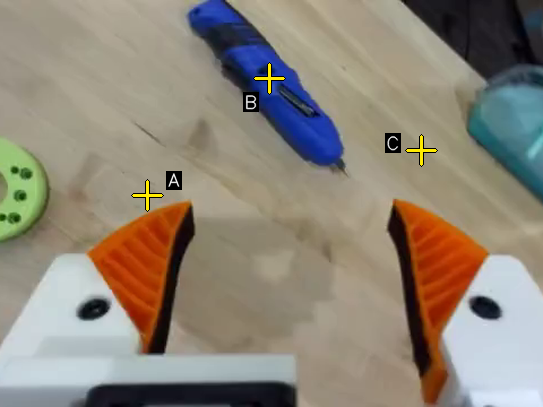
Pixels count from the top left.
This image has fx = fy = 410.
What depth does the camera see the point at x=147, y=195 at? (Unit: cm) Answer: 40.4 centimeters
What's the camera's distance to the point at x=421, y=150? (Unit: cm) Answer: 50.0 centimeters
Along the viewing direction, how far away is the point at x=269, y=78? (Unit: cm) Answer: 40.0 centimeters
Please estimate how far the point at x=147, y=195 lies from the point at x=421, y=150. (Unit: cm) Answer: 32.2 centimeters
